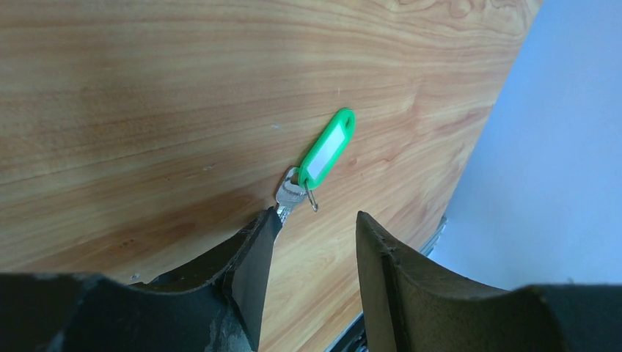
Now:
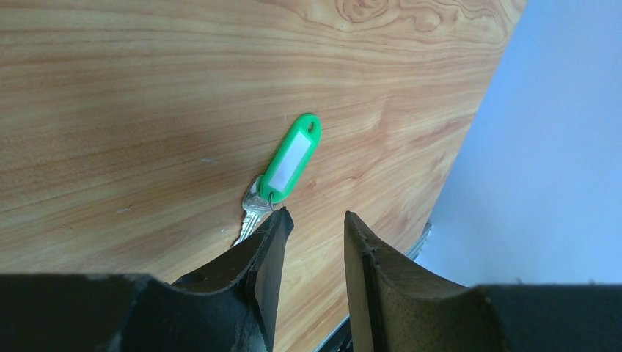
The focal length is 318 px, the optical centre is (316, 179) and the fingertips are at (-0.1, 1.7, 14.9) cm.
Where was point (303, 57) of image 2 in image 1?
[358, 34]
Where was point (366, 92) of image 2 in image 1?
[404, 74]
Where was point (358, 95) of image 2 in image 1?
[398, 77]
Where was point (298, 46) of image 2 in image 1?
[355, 23]
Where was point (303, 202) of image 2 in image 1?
[344, 179]
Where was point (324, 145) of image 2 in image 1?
[366, 123]
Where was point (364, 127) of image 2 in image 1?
[400, 109]
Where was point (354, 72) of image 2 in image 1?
[397, 53]
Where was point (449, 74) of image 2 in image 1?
[474, 63]
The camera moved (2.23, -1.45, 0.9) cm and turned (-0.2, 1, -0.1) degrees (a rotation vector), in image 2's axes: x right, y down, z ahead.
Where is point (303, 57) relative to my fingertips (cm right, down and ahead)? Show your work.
Same point in image 1: (358, 34)
Lens distortion: small
Without the rotation = (358, 34) rotated by (0.2, -1, 0.1) degrees = (353, 33)
Disparity in x = 353 − 303 = 50 px
Pixels from centre = 353 − 316 = 37 px
Depth = (focal length × move right − pixels from centre × move ahead) ÷ disparity = (318 × 2.23 − 37 × 0.9) ÷ 50 = (709.14 − 33.3) ÷ 50 = 675.84 ÷ 50 = 13.5 cm
Right of the camera = (x − centre x) × depth ÷ focal length = (303 − 316) × 13.5 ÷ 318 = -0.6 cm
Down from the camera = (y − centre y) × depth ÷ focal length = (57 − 179) × 13.5 ÷ 318 = -5.2 cm
Offset = (right, down, depth) − fingertips = (-0.6, -5.2, 13.5) − (-0.1, 1.7, 14.9) = (-0.5, -6.9, -1.4) cm
Between the fingers? no
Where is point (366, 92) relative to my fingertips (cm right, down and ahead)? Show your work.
Same point in image 1: (404, 74)
Lens distortion: small
Without the rotation = (404, 74) rotated by (0.2, -1, 0.1) degrees = (398, 73)
Disparity in x = 398 − 366 = 32 px
Pixels from centre = 398 − 316 = 82 px
Depth = (focal length × move right − pixels from centre × move ahead) ÷ disparity = (318 × 2.23 − 82 × 0.9) ÷ 32 = (709.14 − 73.8) ÷ 32 = 635.34 ÷ 32 = 19.9 cm
Right of the camera = (x − centre x) × depth ÷ focal length = (366 − 316) × 19.9 ÷ 318 = 3.1 cm
Down from the camera = (y − centre y) × depth ÷ focal length = (92 − 179) × 19.9 ÷ 318 = -5.4 cm
Offset = (right, down, depth) − fingertips = (3.1, -5.4, 19.9) − (-0.1, 1.7, 14.9) = (3.2, -7.1, 5.0) cm
Between the fingers? no
